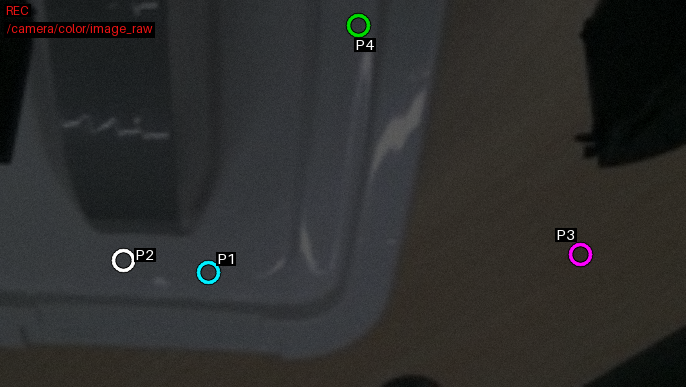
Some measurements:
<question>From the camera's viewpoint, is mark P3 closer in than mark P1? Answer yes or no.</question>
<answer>no</answer>
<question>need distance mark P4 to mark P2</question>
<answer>12.1 centimetres</answer>
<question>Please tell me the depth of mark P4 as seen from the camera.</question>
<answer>19.0 centimetres</answer>
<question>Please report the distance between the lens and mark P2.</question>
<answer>24.0 centimetres</answer>
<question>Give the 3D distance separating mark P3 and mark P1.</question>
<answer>25.1 centimetres</answer>
